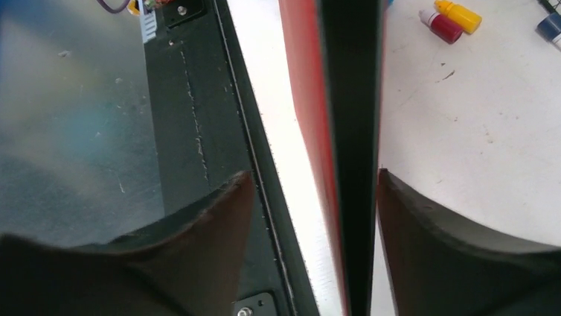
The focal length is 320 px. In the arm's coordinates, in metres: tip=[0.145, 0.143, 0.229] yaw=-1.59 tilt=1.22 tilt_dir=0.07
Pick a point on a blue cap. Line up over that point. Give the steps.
Blue cap: pixel (553, 25)
Spot straight below the gripper: (363, 219)
Offset right in the image ≈ 0.221 m
Offset up in the image ≈ 0.200 m
Image right, in the arm's axes = (cos(yaw), sin(yaw)) = (cos(-1.59), sin(-1.59)) = (-0.019, -1.000)
Image up, in the arm's axes = (-sin(yaw), cos(yaw)) = (1.000, -0.019)
Move = offset right * image right + offset up * image up = 0.221 * (-0.019, -1.000) + 0.200 * (1.000, -0.019) = (0.196, -0.225) m
Target = tip + move = (0.145, 0.143) + (0.196, -0.225) = (0.341, -0.082) m
Distance to move = sqrt(0.196^2 + (-0.225)^2) = 0.298 m
Already lined up (within 0.02 m)? 0.298 >= 0.02, so no
